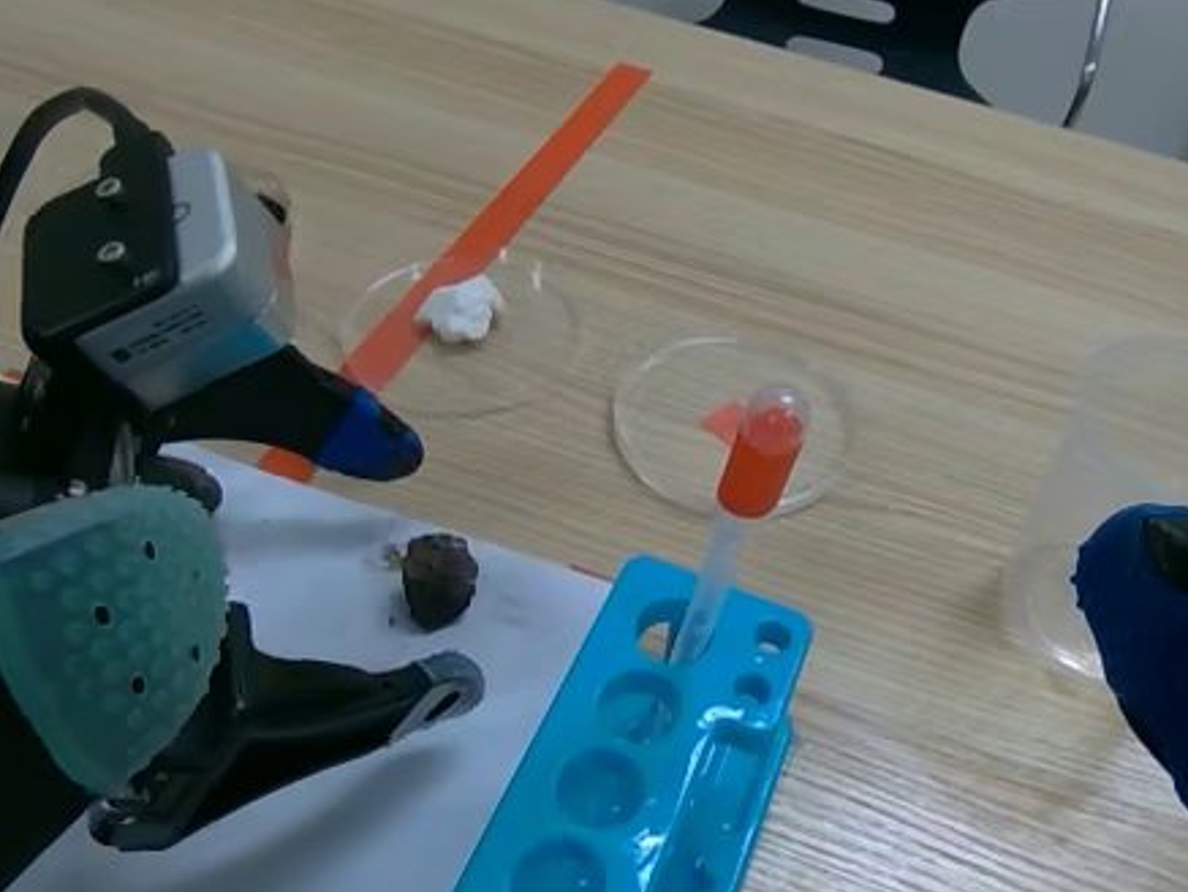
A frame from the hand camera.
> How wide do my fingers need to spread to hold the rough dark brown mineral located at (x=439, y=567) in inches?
0.9
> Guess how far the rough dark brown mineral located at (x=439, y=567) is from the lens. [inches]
12.8
